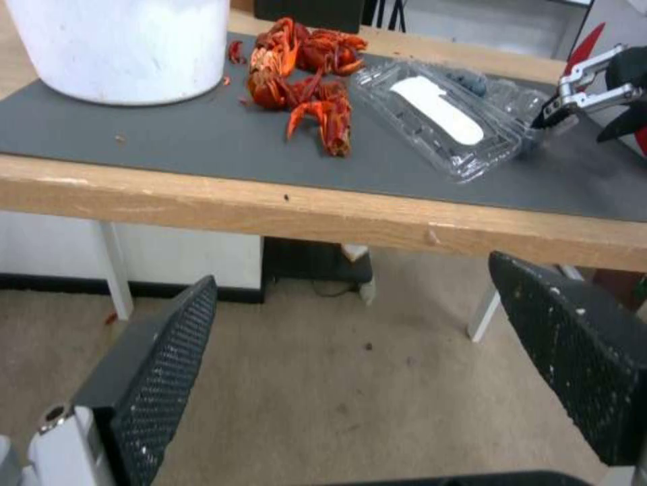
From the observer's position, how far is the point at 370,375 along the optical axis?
43.09 inches

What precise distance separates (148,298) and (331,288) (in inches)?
26.81

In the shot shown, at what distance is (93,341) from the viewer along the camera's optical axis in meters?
1.051

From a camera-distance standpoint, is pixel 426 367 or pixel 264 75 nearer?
pixel 264 75

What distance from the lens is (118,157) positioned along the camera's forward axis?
25.9cm

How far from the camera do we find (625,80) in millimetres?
307

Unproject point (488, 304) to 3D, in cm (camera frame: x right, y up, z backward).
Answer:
(59.2, -15.4, -116.7)

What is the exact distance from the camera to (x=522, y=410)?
3.664 feet

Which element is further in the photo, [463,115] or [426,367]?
[426,367]

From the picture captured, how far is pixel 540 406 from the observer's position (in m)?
1.141

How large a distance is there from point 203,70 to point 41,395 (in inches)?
39.55

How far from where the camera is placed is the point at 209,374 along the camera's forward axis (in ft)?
3.337

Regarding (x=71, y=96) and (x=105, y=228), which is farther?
(x=105, y=228)

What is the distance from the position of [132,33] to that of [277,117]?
0.140m

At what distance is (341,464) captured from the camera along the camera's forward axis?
0.902 m

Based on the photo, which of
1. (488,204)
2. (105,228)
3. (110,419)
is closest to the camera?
(110,419)

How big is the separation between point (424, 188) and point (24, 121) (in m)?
0.346

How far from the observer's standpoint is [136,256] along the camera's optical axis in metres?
1.099

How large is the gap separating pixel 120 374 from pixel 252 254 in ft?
3.514

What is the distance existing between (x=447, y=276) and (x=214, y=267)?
0.992m

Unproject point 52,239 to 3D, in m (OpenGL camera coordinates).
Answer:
(-0.896, 0.017, -1.071)

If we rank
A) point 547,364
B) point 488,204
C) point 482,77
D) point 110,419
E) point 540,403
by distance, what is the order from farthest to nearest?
point 540,403 > point 482,77 > point 488,204 > point 547,364 > point 110,419

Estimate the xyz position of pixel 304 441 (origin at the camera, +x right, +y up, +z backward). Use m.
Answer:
(-0.054, -0.413, -0.925)
